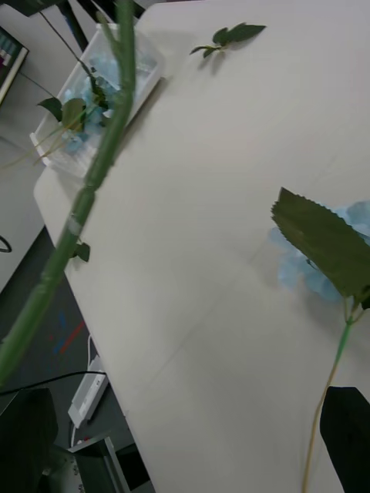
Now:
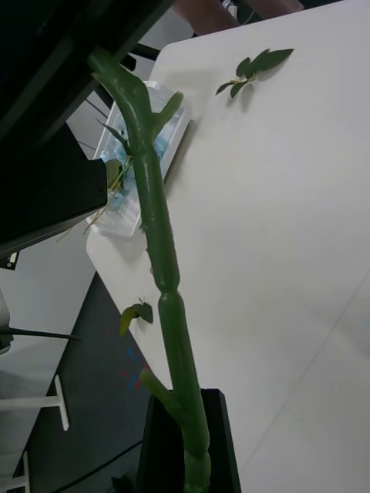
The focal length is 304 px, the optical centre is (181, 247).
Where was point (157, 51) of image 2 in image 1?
[143, 9]
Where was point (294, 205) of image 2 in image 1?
[238, 161]
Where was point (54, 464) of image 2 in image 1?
out of view
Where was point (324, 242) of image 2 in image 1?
[255, 193]
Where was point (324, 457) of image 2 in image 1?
[219, 371]
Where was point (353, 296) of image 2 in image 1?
[269, 238]
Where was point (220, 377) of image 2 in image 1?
[142, 309]
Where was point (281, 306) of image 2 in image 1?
[209, 247]
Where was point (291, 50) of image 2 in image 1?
[264, 27]
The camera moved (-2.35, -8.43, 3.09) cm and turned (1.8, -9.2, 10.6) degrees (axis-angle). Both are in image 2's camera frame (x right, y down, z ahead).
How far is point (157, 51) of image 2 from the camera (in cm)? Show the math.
Match in image 1: (143, 9)
Lens distortion: too large to triangulate
Depth: about 111.6 cm
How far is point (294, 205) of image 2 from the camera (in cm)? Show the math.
Match in image 1: (238, 161)
Lens distortion: small
Without the rotation = (238, 161) rotated by (-1.8, 9.2, -10.6) degrees = (273, 154)
Shift in y = 154 - 205 = -51 px
Pixels from centre = 154 - 247 = -93 px
Depth = (focal length * move down - pixels from centre * move ahead) / shift = (304 * (-8.43) - (-93) * 3.09) / (-51) = (-2562.72 - (-287.37)) / (-51) = -2275.35 / (-51) = 44.6 cm
